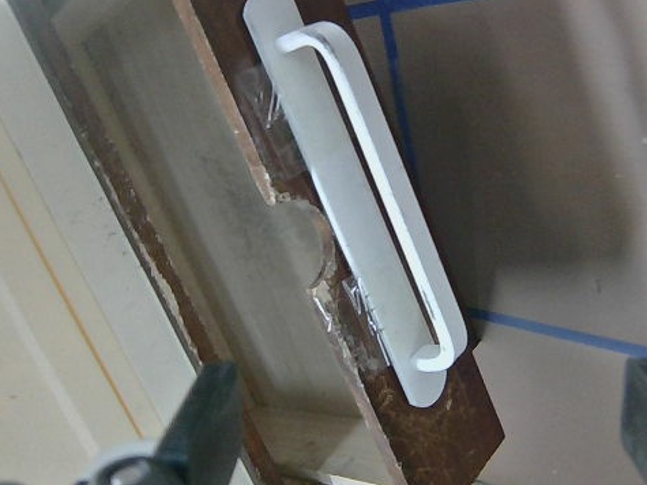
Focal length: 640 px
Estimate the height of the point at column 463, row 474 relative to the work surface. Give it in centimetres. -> 15.2 cm
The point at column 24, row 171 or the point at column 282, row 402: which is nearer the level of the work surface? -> The point at column 282, row 402
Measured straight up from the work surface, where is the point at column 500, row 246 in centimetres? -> 0.0 cm
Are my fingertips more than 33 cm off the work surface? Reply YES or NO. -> NO
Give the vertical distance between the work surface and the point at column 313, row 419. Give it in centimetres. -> 16.0 cm
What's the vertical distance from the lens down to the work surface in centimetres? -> 33.3 cm
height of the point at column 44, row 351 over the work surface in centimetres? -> 26.6 cm
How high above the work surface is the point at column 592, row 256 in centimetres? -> 0.0 cm
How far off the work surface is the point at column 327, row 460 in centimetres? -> 17.7 cm
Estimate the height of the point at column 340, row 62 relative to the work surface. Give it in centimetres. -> 15.7 cm
